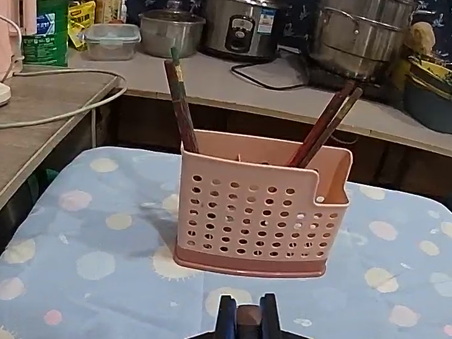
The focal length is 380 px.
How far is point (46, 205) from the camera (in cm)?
47.5
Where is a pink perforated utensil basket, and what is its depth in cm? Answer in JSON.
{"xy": [254, 216], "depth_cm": 40.1}
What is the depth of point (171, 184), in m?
0.57
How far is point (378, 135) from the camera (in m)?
0.82
